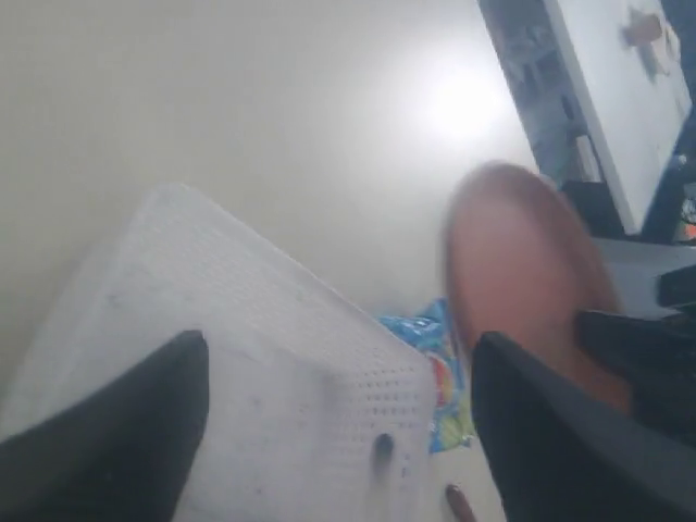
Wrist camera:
The distance between the lens and pixel 430,86 is 65.5 centimetres.
By my estimate, pixel 578,434 is 7.6 centimetres from the camera.
The depth of pixel 621,158 exceeds that of pixel 371,424 by 79.2 centimetres.
The actual distance between pixel 260,123 and pixel 87,122 is close to 14.0 centimetres.
The distance from the camera to pixel 87,122 is 32.3 centimetres.
